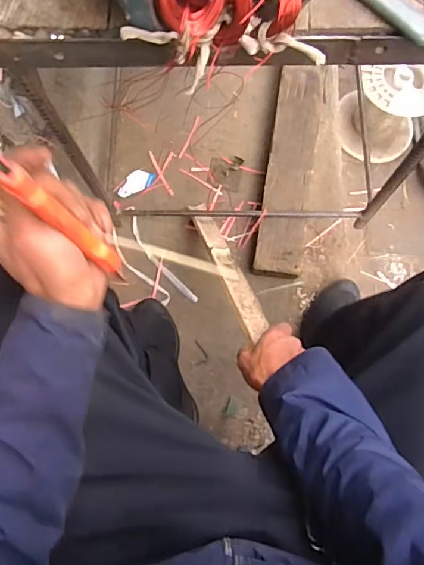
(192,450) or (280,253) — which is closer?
(192,450)

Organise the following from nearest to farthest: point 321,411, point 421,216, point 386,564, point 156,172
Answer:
point 386,564 → point 321,411 → point 156,172 → point 421,216

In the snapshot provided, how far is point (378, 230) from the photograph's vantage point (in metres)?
1.219

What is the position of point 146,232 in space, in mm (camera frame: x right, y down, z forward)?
(-142, -111, 1030)

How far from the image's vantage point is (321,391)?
0.518m

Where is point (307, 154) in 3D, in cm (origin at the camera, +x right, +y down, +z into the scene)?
(20.5, -27.5, 98.3)

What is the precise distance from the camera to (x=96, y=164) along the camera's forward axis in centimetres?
95.4

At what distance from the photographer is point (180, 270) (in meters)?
0.993

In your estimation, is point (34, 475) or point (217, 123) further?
point (217, 123)

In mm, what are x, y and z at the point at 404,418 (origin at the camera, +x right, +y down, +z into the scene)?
(196, 136, 497)

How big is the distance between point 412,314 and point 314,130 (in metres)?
0.606

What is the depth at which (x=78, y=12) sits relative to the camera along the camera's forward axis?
42.0 centimetres

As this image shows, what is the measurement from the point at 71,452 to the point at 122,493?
14.5cm

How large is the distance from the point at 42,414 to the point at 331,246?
78.1cm

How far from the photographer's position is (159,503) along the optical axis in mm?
502

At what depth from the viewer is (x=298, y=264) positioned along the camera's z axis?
0.933 metres

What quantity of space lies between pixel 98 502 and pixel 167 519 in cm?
6.9

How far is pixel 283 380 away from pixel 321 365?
4.6 centimetres

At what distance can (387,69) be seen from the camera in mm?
1050

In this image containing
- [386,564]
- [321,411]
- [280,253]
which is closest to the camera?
[386,564]

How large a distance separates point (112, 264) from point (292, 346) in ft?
1.036

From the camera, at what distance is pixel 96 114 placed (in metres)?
0.920

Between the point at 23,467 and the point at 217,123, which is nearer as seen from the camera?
the point at 23,467
